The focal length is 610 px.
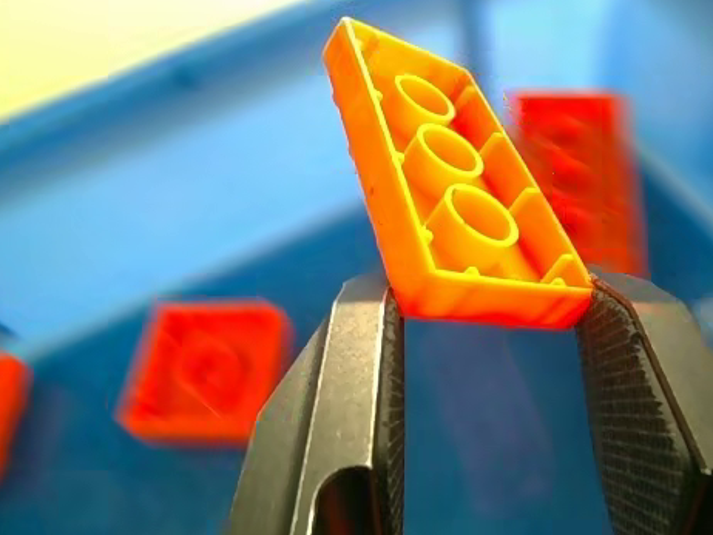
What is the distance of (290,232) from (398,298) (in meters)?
0.100

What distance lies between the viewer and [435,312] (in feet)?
0.269

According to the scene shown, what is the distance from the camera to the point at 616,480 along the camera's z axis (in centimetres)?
7.2

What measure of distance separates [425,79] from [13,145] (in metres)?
0.096

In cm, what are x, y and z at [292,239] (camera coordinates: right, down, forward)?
(-1.8, -0.8, 17.7)

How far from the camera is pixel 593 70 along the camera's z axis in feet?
0.492

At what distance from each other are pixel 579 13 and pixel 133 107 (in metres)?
0.112

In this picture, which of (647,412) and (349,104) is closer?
(647,412)

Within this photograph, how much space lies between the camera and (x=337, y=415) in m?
0.064

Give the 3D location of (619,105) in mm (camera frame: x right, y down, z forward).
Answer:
(67, -41, 150)

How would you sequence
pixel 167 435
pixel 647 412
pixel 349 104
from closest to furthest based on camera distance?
1. pixel 647 412
2. pixel 349 104
3. pixel 167 435

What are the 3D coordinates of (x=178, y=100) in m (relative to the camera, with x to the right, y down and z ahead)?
(-0.043, -0.041, 0.149)

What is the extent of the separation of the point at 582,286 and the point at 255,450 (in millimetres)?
52

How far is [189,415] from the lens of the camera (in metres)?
0.143

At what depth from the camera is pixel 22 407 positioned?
0.532 feet

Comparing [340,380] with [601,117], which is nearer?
[340,380]

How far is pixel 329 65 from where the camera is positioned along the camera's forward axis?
0.361 feet

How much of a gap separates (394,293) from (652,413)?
0.035 m

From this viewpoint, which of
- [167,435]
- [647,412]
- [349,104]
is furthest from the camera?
[167,435]

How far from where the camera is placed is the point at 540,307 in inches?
3.39

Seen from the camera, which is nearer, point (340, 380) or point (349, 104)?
point (340, 380)

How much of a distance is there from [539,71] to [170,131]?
3.93 inches

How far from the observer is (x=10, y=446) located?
0.157m
